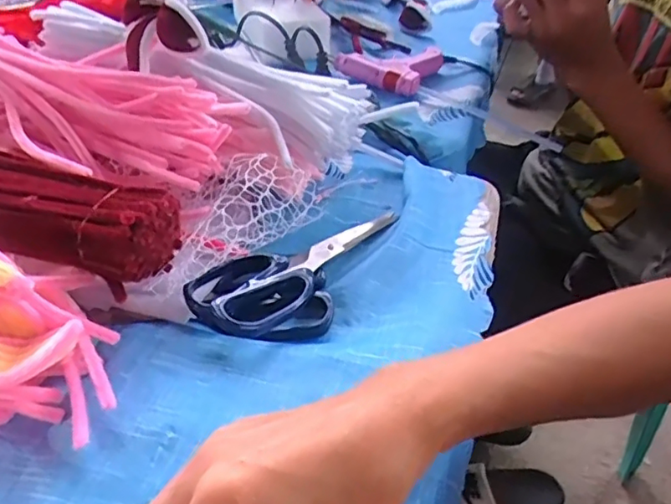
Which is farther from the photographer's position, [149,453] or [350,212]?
[350,212]

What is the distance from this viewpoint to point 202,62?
0.45 m

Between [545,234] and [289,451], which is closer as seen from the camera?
[289,451]

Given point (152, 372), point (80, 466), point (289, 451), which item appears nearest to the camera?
point (289, 451)

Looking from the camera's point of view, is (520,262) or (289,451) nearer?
(289,451)

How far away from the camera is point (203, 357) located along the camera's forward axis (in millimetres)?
315

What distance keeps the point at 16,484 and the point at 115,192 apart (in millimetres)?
164

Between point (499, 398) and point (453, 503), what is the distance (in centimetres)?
8.0

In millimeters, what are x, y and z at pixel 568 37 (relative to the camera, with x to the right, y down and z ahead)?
(261, -241, 630)

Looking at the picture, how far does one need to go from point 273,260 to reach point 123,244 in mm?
101

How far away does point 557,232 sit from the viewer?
777 mm

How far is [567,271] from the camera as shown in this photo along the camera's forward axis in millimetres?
770

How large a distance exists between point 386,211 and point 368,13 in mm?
533

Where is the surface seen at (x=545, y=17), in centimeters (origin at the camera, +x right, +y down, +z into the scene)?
(22.7, -25.4, 60.9)

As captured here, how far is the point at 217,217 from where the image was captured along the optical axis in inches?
14.15

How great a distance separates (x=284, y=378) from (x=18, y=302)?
144 millimetres

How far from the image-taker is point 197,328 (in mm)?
340

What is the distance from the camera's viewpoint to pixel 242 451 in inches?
7.91

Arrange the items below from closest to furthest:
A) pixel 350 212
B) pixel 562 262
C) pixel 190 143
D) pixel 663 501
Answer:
pixel 190 143 → pixel 350 212 → pixel 562 262 → pixel 663 501

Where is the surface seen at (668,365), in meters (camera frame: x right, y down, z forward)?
(0.150, 0.051, 0.253)

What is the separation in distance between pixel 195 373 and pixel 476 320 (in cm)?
17.8

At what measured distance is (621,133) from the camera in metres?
0.70

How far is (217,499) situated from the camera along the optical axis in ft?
0.61
